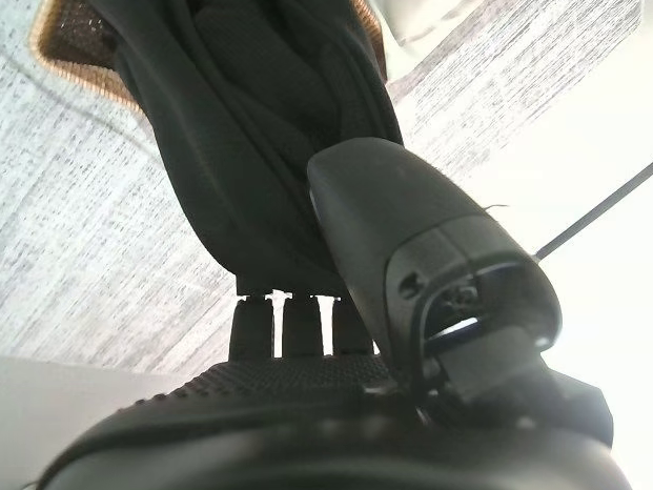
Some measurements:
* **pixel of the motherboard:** Motherboard not visible
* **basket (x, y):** [67, 41]
